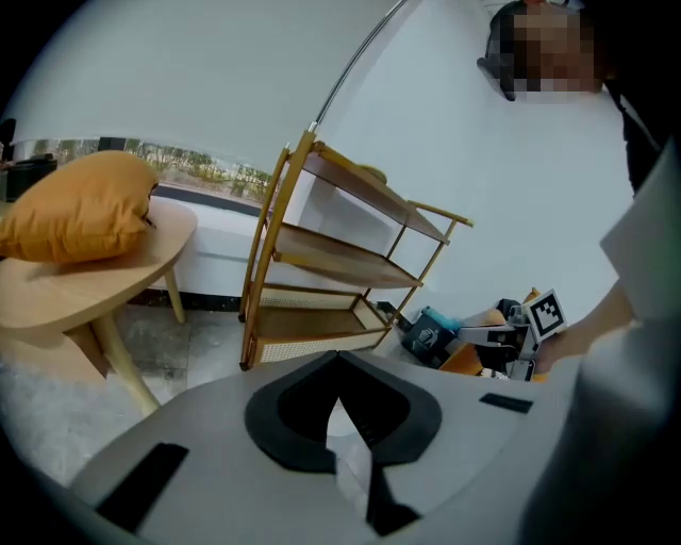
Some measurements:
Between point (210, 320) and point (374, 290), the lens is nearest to point (210, 320).
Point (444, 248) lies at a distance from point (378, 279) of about 899 mm.
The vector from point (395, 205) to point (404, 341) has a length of 941 mm.
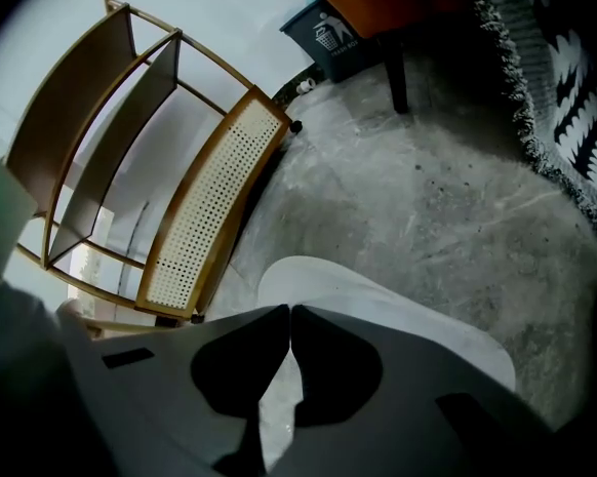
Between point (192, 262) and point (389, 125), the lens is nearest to point (389, 125).
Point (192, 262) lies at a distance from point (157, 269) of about 84 mm.
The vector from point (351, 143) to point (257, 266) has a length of 308 mm.
